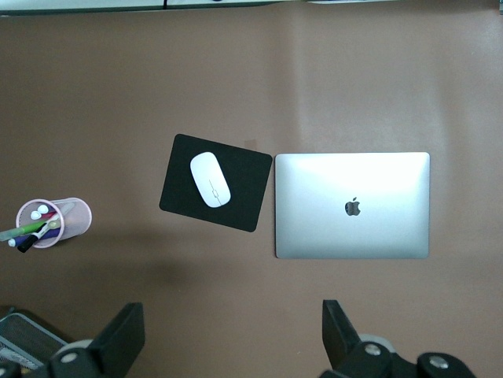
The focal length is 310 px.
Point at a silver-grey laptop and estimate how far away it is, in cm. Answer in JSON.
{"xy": [346, 205], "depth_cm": 60.5}
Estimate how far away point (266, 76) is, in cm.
61.1
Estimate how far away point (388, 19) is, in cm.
59.2
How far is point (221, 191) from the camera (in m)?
0.609
